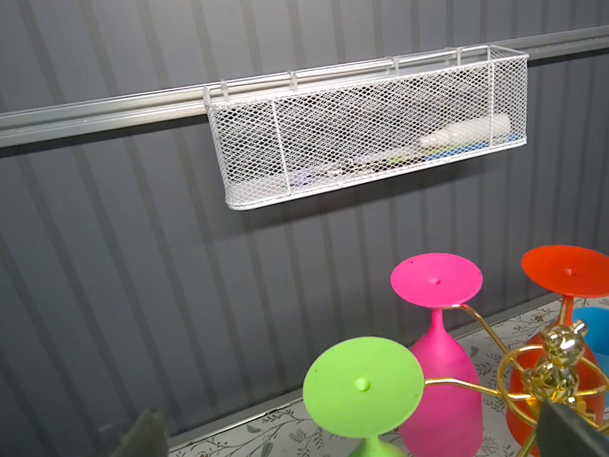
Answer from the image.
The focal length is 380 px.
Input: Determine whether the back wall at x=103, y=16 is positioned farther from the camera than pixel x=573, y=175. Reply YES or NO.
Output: NO
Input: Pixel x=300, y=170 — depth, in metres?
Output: Roughly 0.424 m
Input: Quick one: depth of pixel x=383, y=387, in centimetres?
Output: Roughly 23.6 cm
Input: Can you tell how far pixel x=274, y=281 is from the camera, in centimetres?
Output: Roughly 60.8 cm
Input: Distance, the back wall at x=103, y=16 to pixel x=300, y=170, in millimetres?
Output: Roughly 273 mm
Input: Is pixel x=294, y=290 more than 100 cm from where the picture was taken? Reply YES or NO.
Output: NO
